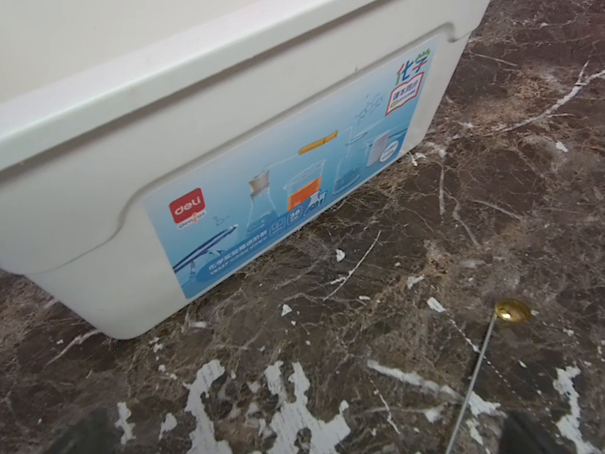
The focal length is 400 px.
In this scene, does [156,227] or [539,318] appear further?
[539,318]

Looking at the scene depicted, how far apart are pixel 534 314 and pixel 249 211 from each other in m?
0.190

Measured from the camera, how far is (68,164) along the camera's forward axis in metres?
0.123

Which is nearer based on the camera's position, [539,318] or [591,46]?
[539,318]

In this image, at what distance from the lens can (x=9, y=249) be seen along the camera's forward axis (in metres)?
0.137

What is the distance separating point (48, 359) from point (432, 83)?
283mm

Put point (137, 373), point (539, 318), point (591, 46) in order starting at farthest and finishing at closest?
1. point (591, 46)
2. point (539, 318)
3. point (137, 373)

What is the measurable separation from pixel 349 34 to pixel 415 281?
161mm

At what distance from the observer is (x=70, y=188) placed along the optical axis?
0.426ft

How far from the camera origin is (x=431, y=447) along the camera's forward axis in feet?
0.717

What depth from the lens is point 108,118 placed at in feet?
0.357

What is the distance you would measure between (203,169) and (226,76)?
0.144 ft

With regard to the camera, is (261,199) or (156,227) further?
(261,199)

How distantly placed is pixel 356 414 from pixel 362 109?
6.19 inches

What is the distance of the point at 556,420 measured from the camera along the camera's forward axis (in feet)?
0.741

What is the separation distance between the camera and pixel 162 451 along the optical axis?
0.708 feet

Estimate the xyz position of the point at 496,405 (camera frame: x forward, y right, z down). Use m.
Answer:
(0.229, 0.108, 0.093)

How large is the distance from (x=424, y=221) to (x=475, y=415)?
4.80 inches

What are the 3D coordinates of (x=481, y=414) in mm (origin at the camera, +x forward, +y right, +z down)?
(227, 99, 96)

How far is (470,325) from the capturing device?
25.4 centimetres

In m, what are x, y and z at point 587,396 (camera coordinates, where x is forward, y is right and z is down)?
(0.233, 0.161, 0.089)

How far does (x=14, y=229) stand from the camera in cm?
12.9

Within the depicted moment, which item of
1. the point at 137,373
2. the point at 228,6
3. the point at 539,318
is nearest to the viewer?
the point at 137,373
